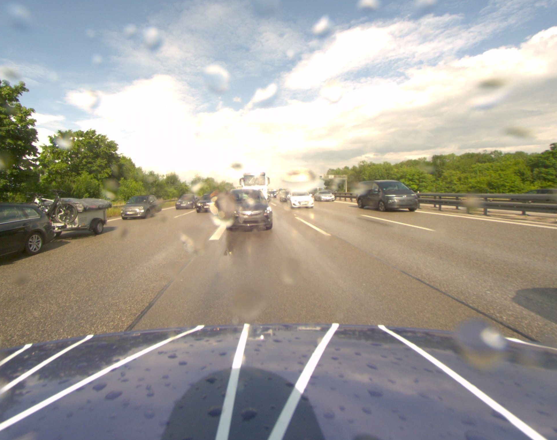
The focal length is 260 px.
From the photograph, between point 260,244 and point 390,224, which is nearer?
point 260,244

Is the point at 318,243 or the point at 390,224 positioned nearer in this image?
the point at 318,243

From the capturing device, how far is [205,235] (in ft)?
32.6

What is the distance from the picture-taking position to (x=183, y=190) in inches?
1872

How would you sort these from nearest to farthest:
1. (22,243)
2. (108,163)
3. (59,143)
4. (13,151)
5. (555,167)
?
1. (22,243)
2. (13,151)
3. (59,143)
4. (108,163)
5. (555,167)

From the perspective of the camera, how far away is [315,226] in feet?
38.0

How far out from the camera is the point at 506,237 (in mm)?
8767

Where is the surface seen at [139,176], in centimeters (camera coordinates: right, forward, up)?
(-2244, 3904, 686)

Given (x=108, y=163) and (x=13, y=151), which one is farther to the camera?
(x=108, y=163)

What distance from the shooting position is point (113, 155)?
30824mm

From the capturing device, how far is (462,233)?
9.40m

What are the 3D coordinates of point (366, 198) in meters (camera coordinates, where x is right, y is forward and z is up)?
(5.79, 18.58, 1.53)

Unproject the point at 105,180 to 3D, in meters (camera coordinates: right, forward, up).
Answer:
(-20.72, 28.70, 4.66)

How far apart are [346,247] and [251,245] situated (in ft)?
8.83

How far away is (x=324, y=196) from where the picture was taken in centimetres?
3177

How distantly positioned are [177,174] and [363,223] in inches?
1709

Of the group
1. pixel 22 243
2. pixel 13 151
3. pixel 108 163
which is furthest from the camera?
pixel 108 163

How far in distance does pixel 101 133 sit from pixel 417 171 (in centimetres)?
7406

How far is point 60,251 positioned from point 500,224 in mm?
15703

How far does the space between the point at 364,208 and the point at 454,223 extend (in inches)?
324

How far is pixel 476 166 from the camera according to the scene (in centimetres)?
7315

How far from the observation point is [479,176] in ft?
226

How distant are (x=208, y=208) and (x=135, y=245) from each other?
11.0m
